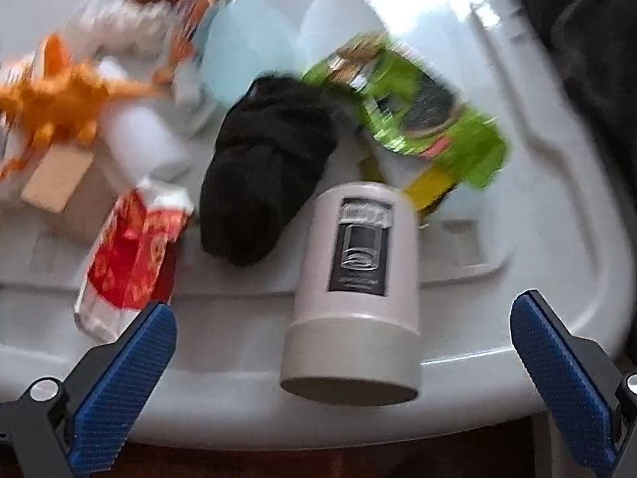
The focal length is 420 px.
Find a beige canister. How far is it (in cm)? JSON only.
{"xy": [357, 292], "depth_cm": 13.3}
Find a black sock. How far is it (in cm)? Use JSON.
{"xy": [266, 161], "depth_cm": 16.7}
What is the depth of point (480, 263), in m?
0.197
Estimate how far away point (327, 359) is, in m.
0.119
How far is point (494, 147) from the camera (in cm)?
18.3
